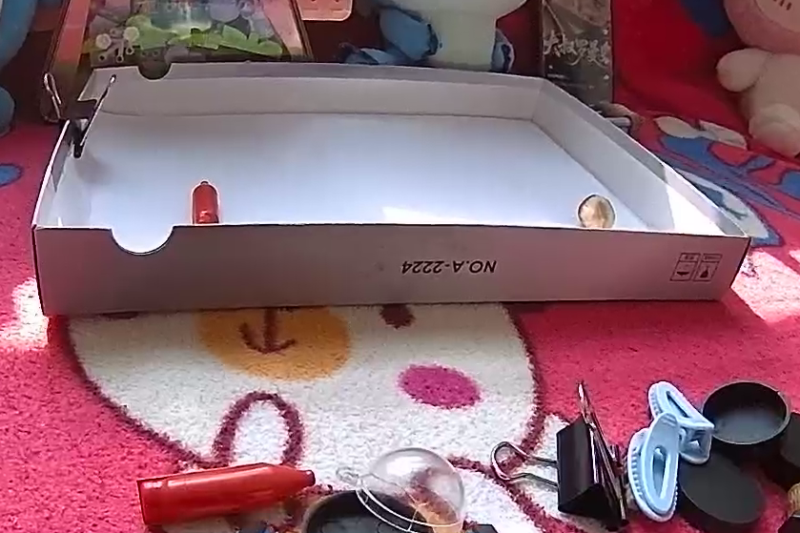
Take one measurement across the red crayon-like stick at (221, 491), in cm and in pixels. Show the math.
Real size ≈ 4.7 cm
Edge pixels: (140, 504), (315, 478)
Apparent size = sqrt((315 - 140)^2 + (504 - 478)^2) = 177 px
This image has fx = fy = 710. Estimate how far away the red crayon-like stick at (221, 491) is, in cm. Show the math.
Distance from the camera = focal length * real size / apparent size = 710 * 4.7 / 177 = 18.9 cm
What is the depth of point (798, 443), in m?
0.224
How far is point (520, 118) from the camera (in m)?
0.472
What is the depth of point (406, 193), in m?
0.348
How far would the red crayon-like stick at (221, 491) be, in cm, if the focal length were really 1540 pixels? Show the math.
Distance from the camera = focal length * real size / apparent size = 1540 * 4.7 / 177 = 40.9 cm
